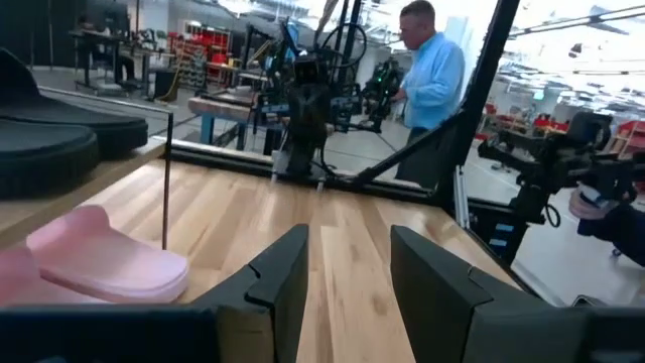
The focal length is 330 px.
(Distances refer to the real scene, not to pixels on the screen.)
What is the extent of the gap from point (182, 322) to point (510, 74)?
18.274ft

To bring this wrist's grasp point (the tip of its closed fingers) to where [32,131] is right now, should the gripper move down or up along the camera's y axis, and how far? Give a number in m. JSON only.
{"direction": "up", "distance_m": 0.055}

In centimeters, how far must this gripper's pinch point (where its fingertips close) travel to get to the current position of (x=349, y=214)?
56.8

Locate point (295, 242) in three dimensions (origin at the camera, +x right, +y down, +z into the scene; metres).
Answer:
(-0.008, 0.016, 0.088)

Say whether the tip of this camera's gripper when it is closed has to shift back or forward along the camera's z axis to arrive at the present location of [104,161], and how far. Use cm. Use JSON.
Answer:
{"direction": "forward", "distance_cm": 16.2}

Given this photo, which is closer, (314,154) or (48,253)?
(48,253)

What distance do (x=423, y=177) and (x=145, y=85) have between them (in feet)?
18.120

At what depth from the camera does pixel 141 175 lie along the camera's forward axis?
0.643 m

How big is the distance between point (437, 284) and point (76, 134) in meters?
0.250

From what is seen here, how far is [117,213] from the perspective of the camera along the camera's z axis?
49.3cm

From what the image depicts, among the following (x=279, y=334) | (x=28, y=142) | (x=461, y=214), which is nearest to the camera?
(x=279, y=334)

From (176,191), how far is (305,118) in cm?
31.0

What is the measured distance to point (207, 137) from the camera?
1.914 m

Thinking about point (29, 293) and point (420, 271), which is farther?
point (29, 293)

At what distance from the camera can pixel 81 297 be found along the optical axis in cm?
29.3

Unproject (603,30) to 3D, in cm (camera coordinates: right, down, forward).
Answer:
(326.1, -179.8, 378.5)

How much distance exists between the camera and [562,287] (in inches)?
101.95

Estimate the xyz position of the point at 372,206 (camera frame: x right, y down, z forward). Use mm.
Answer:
(109, 50, 751)

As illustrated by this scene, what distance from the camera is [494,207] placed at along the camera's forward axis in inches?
34.18

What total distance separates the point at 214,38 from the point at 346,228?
207.99 inches

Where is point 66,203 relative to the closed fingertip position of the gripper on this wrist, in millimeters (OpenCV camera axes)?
(-176, -7, 98)

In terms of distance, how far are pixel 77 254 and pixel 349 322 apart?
0.302m

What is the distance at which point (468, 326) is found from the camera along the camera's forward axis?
0.199ft

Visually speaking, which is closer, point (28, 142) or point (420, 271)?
point (420, 271)

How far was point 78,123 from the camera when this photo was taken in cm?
25.4

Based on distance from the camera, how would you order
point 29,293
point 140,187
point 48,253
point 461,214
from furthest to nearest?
point 461,214 > point 140,187 > point 48,253 > point 29,293

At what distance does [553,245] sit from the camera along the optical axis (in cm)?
297.6
